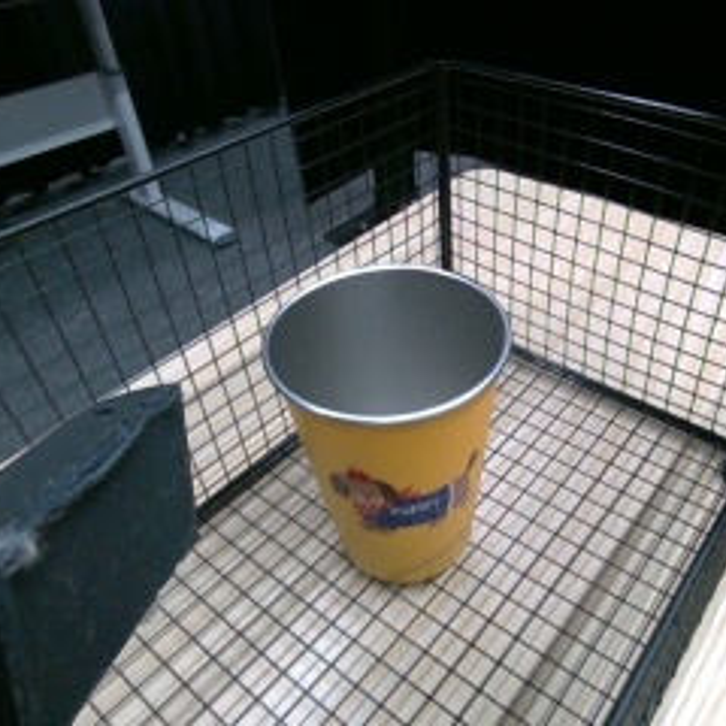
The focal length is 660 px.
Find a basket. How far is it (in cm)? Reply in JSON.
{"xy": [455, 651], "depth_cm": 26.5}
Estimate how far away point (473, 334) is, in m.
0.257
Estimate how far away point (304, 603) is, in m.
0.280
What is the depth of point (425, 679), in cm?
25.7
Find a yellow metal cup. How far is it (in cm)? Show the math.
Location: (388, 340)
Edge pixels: (344, 546), (404, 268)
Span in the image = sqrt((404 - 344)^2 + (546 - 268)^2) = 284 px
True span: about 11.5 cm
Distance from the camera = focal length * true span / span in the image = 660 * 11.5 / 284 = 26.7 cm
